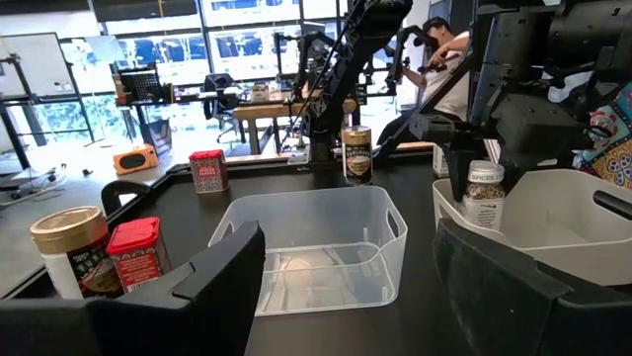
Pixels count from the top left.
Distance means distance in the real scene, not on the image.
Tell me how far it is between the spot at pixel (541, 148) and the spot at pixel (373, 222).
about 21.7cm
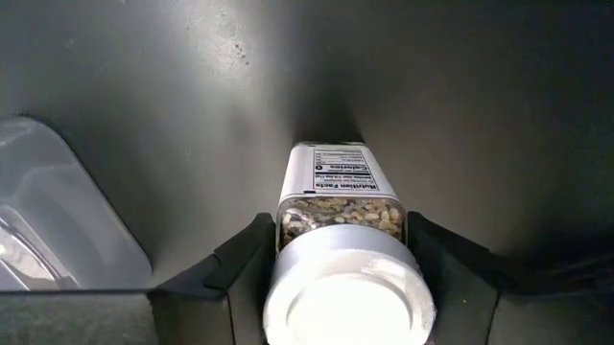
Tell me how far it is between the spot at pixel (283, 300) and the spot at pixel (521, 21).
about 18.5cm
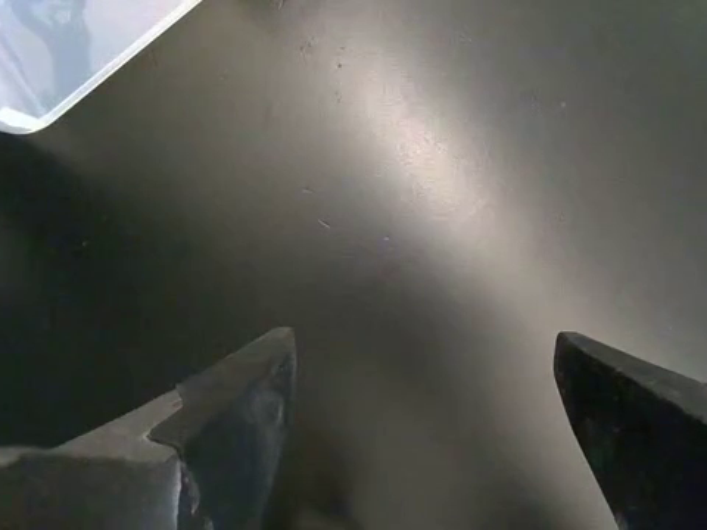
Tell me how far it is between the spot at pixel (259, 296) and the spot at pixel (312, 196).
about 5.0cm
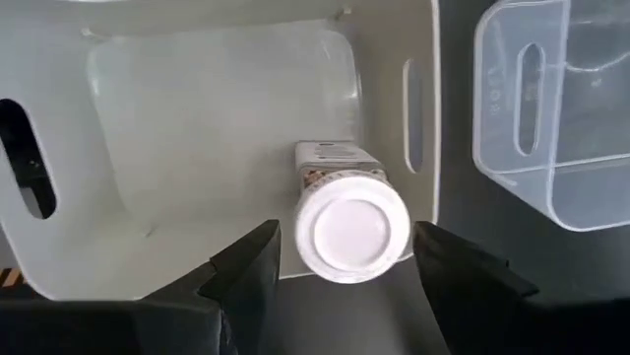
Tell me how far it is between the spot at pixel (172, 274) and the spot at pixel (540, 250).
about 28.8cm
